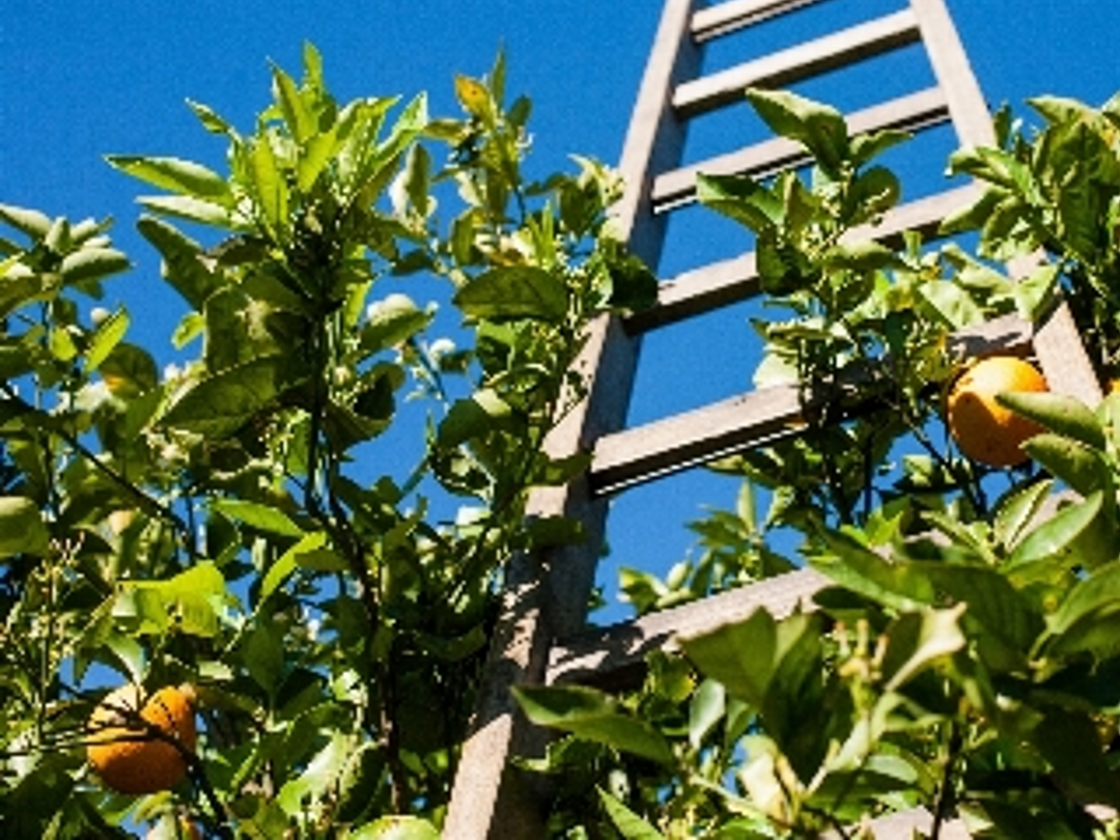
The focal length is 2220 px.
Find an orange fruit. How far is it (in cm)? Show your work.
Position in the image: (138, 743)
Edge pixels: (103, 782), (187, 687)
Size in the image = sqrt((187 - 103)^2 + (782 - 687)^2) = 127 px
Real size ≈ 8.7 cm
Distance from the camera = focal length * real size / size in the image = 2220 * 8.7 / 127 = 152.1 cm
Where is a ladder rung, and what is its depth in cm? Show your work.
Position in the image: (747, 418)
Edge pixels: (589, 477), (1030, 327)
Size in the image = sqrt((1030 - 589)^2 + (477 - 327)^2) = 466 px
Real size ≈ 35.1 cm
Distance from the camera = focal length * real size / size in the image = 2220 * 35.1 / 466 = 167.2 cm
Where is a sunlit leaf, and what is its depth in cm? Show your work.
Position in the image: (593, 719)
Edge pixels: (516, 687), (670, 750)
Size in the image = sqrt((670 - 516)^2 + (750 - 687)^2) = 166 px
Real size ≈ 8.2 cm
Distance from the camera = focal length * real size / size in the image = 2220 * 8.2 / 166 = 109.7 cm
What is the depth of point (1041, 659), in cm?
109.2
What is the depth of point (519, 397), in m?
1.60
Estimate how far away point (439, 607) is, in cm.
157.8
